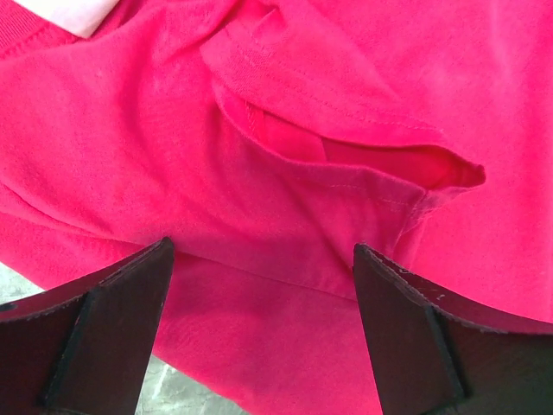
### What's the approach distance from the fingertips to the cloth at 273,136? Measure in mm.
About 47 millimetres.

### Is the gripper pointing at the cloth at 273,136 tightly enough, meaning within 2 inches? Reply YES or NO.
YES

